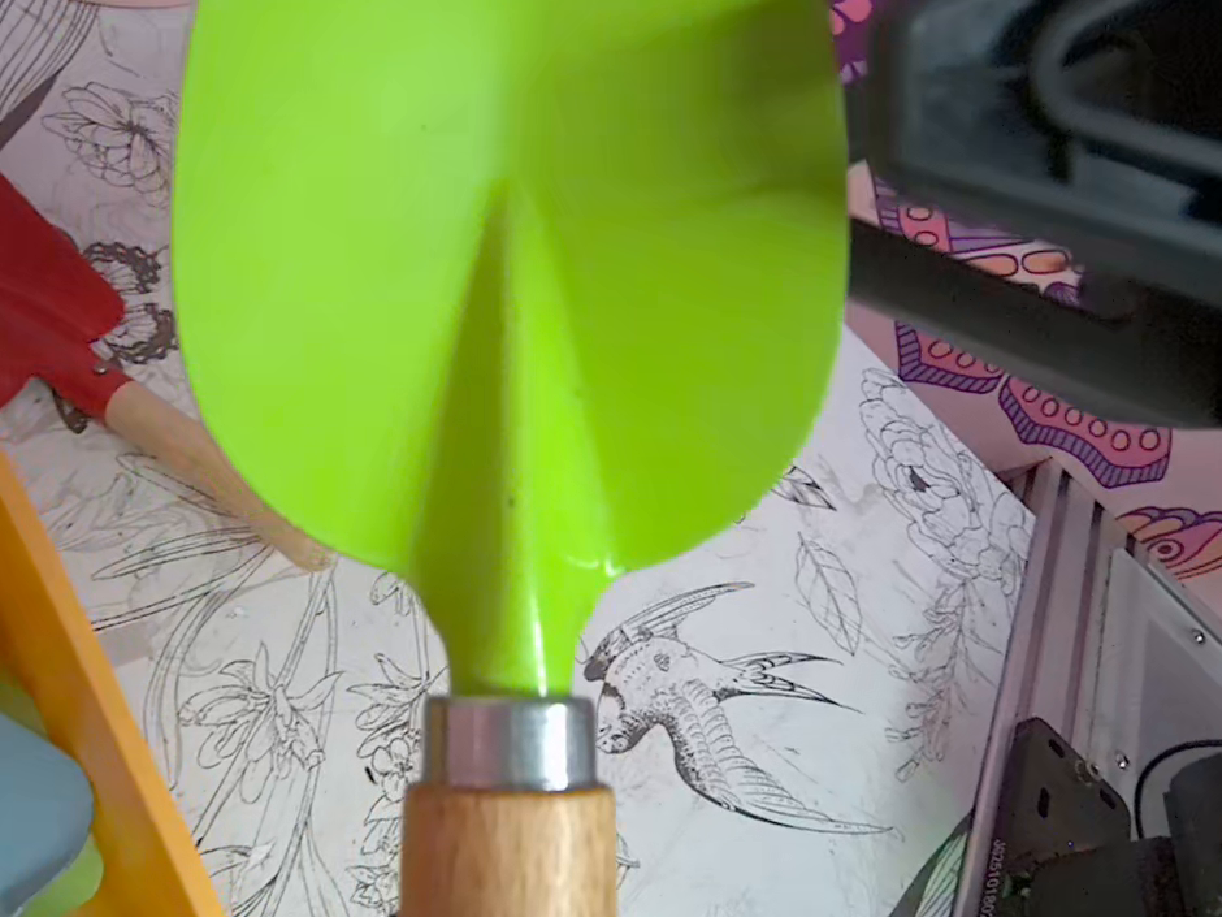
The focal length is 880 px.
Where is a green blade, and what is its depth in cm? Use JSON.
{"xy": [515, 165], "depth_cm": 8.6}
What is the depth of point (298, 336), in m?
0.085
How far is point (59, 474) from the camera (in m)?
0.282
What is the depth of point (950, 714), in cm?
42.6
